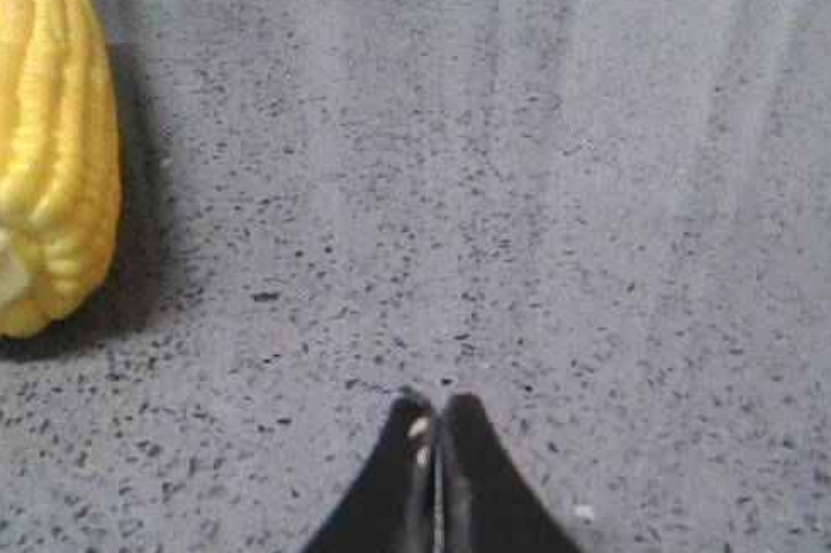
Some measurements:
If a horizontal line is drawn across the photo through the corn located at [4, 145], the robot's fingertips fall below it.
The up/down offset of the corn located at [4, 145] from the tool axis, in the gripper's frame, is 0.03 m up.
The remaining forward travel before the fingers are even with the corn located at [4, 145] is 0.06 m.
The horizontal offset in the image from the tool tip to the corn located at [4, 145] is 0.09 m to the left.
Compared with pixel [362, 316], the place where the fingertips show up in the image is lower.
